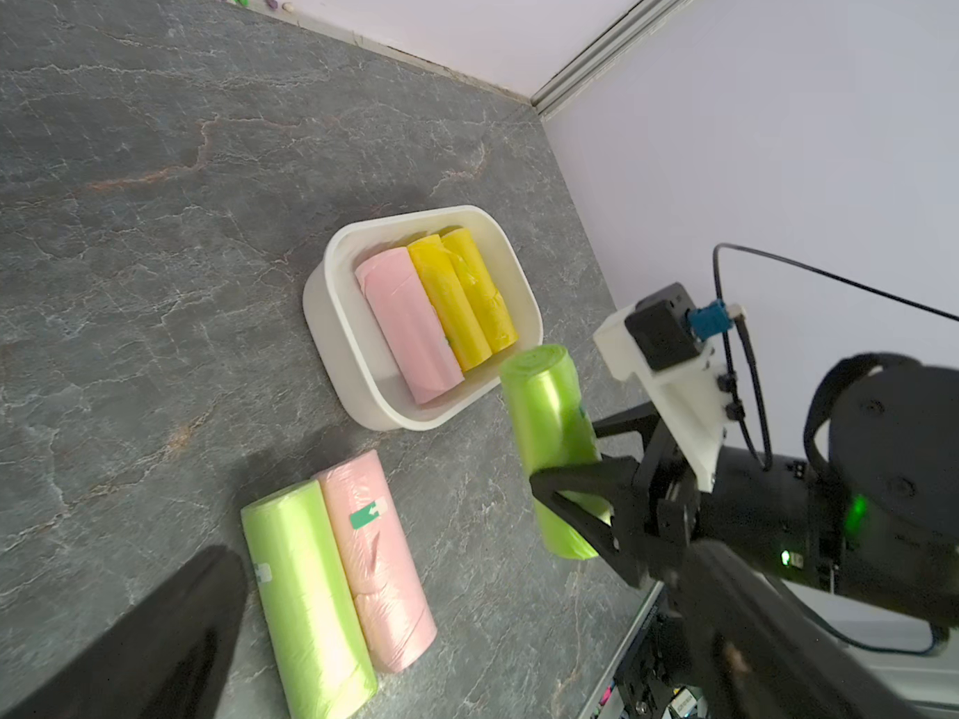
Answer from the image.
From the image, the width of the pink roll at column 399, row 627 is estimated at 4.6cm.
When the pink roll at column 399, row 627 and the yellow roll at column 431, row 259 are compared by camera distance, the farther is the yellow roll.
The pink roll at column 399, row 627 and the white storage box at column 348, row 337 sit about 18.8cm from each other.
